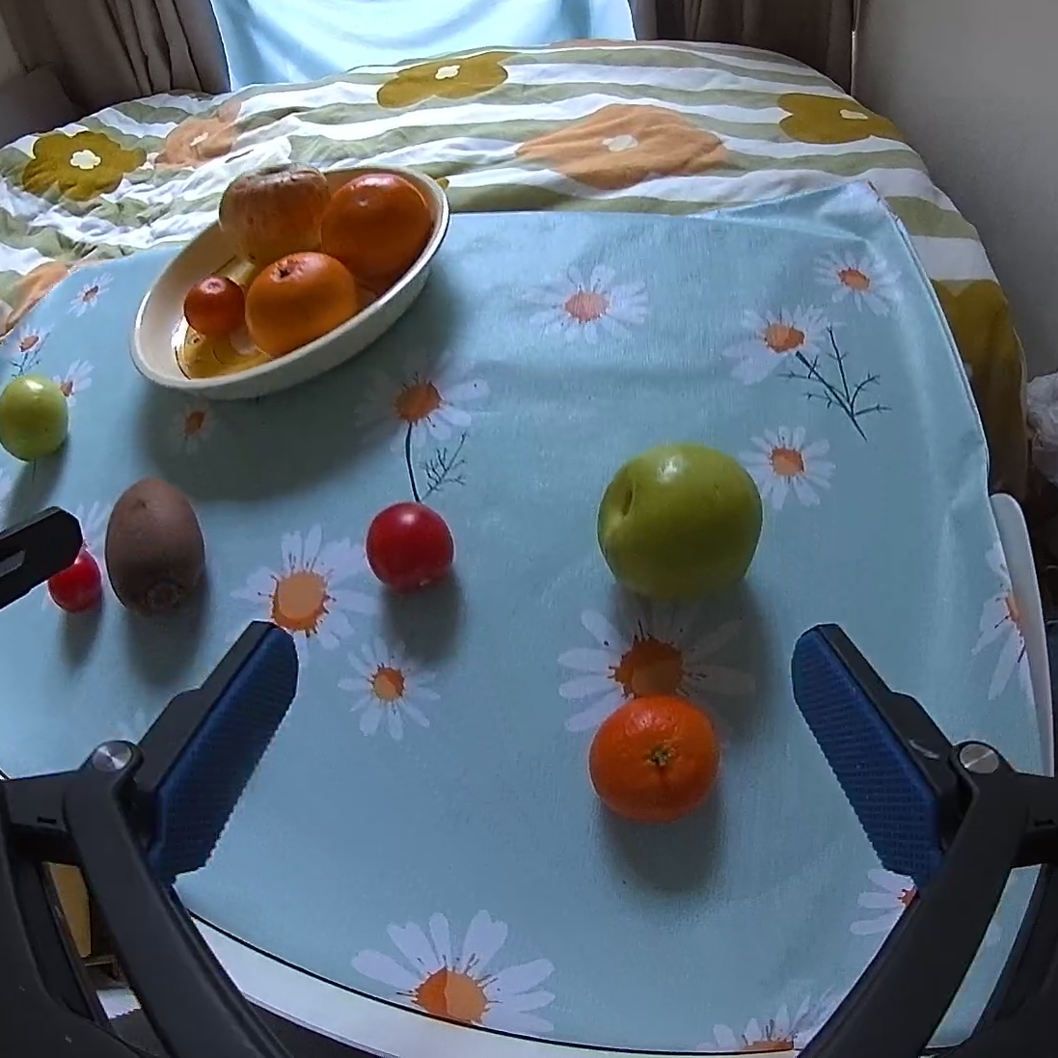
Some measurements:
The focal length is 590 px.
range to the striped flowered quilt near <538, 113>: 836 millimeters
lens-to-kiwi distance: 198 millimeters
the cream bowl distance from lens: 288 millimeters
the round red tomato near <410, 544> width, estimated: 32 millimeters
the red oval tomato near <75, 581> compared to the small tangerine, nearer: the small tangerine
